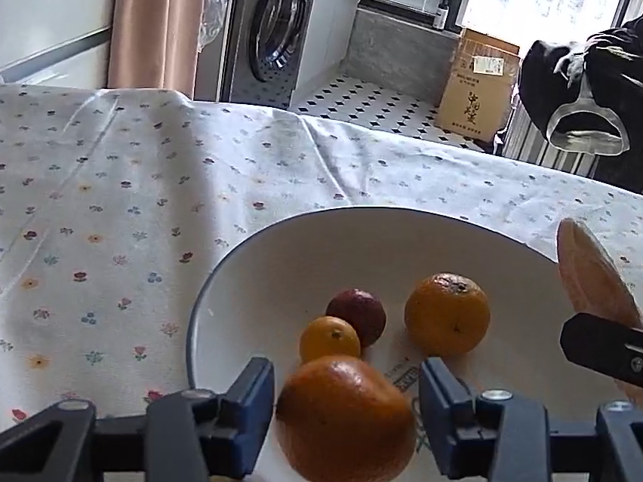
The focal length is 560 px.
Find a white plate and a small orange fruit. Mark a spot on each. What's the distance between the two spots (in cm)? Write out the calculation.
White plate: at (282, 276), depth ≈ 24.8 cm
Small orange fruit: at (446, 314), depth ≈ 24.5 cm
Gap in the image plane ≈ 7.4 cm
Depth gap = 24.8 − 24.5 = 0.3 cm
Straight-line distance = √(gap in the image plane² + depth gap²) = √(7.4² + 0.3²) = 7.4 cm
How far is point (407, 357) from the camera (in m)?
0.25
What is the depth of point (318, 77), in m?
2.47
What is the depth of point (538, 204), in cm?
43.5
